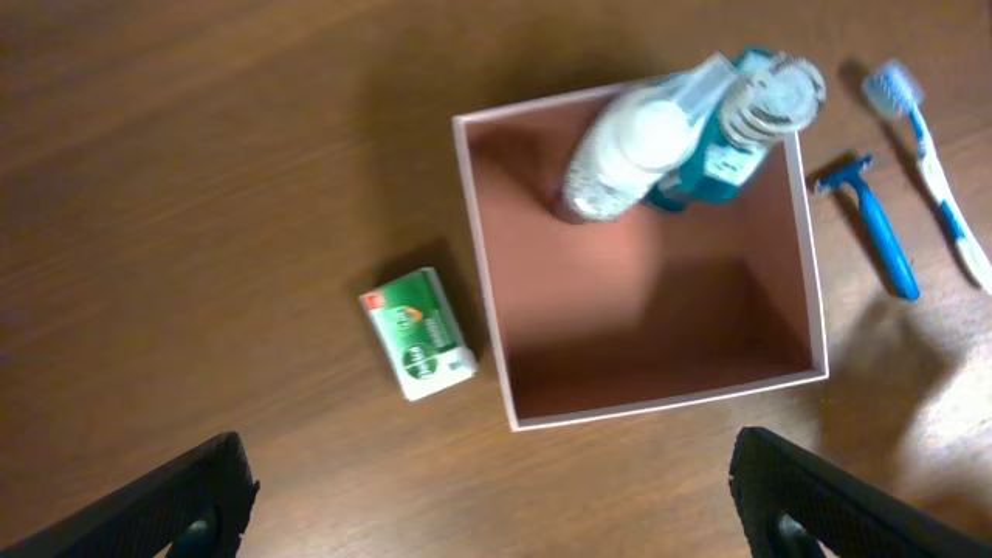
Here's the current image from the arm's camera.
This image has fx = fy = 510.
Operator: If this photo were rotated 180 degrees, would the teal mouthwash bottle at 777,95 end up left of centre?
Robot: yes
Operator: If you counted objects on each side of the photo's vertical midline, which side's count, left or right, would include the teal mouthwash bottle at 777,95?
Robot: right
Operator: Suppose you skip the green pack except when it is nearer the camera than the teal mouthwash bottle at 777,95. Do you skip the green pack?
Robot: yes
Operator: Scanning this photo from bottom to top, which do you reach first, the green pack or the teal mouthwash bottle at 777,95?
Robot: the green pack
Operator: Using screen coordinates where y increases downward, is the dy needed to move a cursor from the green pack to the teal mouthwash bottle at 777,95 negative or positive?
Robot: negative
Operator: If a fog effect that thickens with distance were added to this image, which of the teal mouthwash bottle at 777,95 or the green pack would look more washed out?
Robot: the green pack
